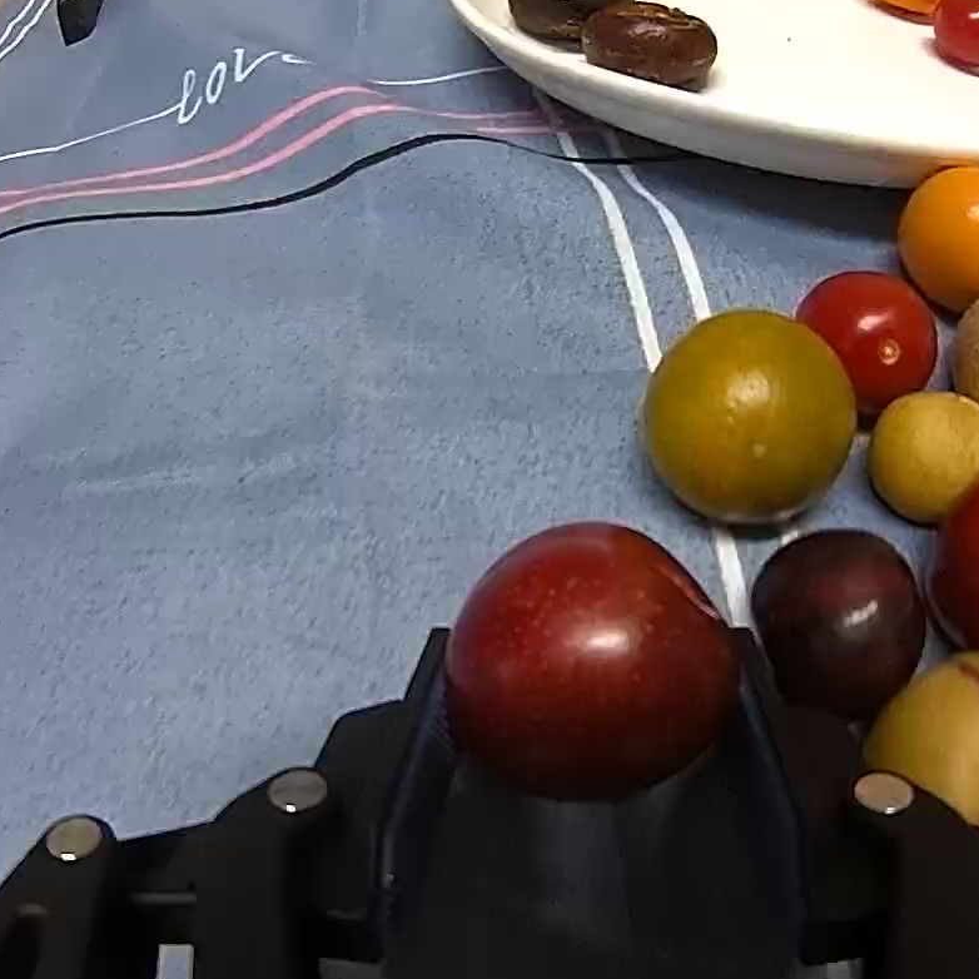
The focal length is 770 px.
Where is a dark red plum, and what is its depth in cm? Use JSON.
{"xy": [591, 656], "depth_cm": 9.3}
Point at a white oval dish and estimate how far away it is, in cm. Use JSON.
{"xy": [786, 68], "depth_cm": 23.9}
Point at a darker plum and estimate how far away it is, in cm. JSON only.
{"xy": [836, 621], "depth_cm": 11.1}
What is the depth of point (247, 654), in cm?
12.9
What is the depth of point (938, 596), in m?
0.118
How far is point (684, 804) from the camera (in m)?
0.116
